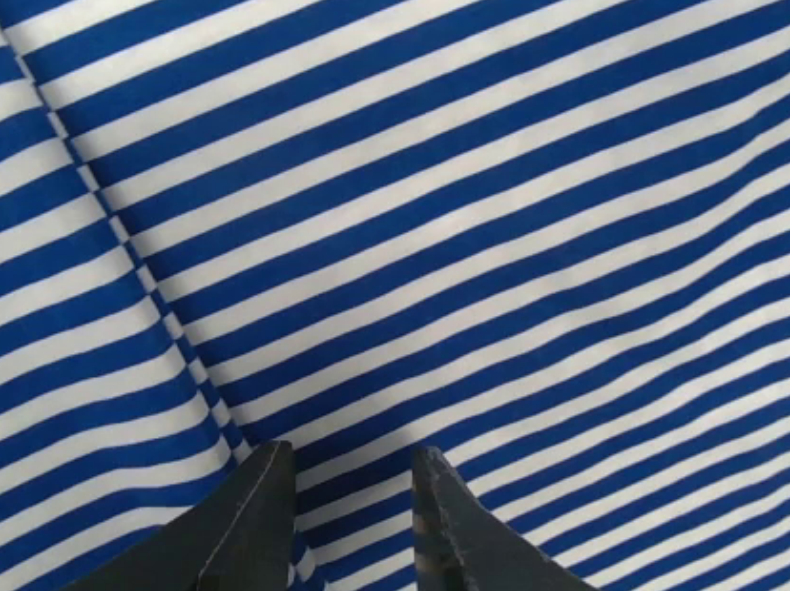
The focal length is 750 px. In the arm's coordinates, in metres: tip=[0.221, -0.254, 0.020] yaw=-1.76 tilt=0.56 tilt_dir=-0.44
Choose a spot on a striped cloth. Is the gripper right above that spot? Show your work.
Striped cloth: pixel (581, 183)
Going straight down, the gripper lands at: (345, 440)
Error right in the picture ≈ 0.048 m
Error up in the picture ≈ 0.053 m
Picture right, in the arm's axes = (cos(yaw), sin(yaw)) = (cos(-1.76), sin(-1.76)) = (-0.188, -0.982)
Picture up, in the arm's axes = (-sin(yaw), cos(yaw)) = (0.982, -0.188)
Move = error right × picture right + error up × picture up = 0.048 × (-0.188, -0.982) + 0.053 × (0.982, -0.188) = (0.043, -0.057) m
New position = tip + move = (0.221, -0.254) + (0.043, -0.057) = (0.264, -0.311) m
Distance to move = √(0.043² + (-0.057)²) = 0.071 m
Lined up (within 0.02 m)? 0.071 ≥ 0.02, so no
